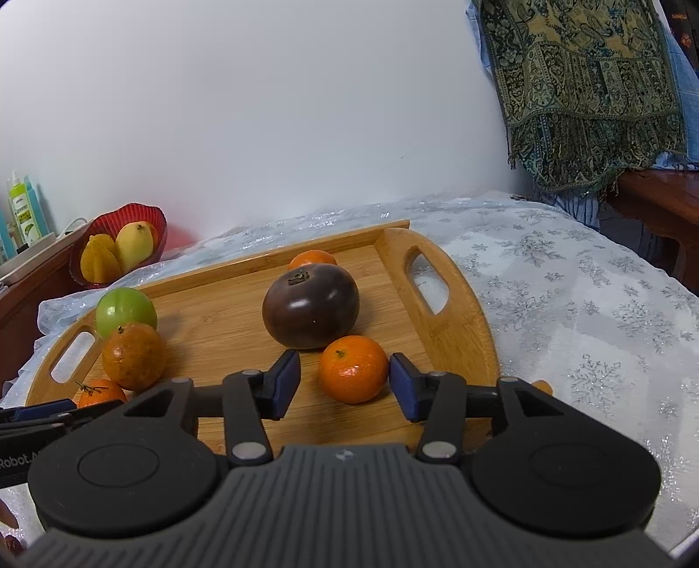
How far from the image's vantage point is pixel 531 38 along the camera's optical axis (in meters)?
0.399

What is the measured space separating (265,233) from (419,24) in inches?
20.06

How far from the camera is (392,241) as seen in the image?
30.7 centimetres

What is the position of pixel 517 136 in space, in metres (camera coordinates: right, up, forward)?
(0.319, 0.268, 0.507)

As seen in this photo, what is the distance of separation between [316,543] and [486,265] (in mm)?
287

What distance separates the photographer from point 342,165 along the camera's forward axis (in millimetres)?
618

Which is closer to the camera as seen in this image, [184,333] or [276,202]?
[184,333]

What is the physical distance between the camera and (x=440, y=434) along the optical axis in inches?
2.50

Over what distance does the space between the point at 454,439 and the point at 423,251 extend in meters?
0.200

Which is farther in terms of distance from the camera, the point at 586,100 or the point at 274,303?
the point at 586,100

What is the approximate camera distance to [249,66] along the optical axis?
511mm

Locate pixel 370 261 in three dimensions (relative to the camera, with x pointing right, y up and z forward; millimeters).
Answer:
(23, 18, 315)

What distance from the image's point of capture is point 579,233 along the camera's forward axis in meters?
0.326

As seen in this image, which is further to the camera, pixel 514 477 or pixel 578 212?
pixel 578 212

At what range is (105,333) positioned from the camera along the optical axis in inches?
8.62

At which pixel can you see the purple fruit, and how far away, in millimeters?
(311,306), 194 millimeters

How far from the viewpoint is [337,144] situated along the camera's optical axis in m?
0.598

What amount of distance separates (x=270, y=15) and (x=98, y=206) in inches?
22.80
